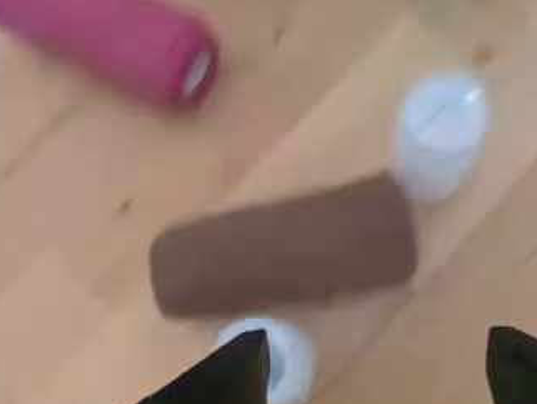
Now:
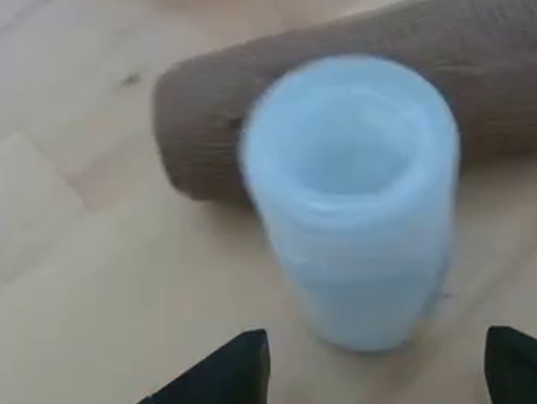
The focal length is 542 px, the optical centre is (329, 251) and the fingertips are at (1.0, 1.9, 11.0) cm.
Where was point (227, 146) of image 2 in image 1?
[196, 291]
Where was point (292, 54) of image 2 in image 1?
[231, 229]
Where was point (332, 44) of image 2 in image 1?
[254, 223]
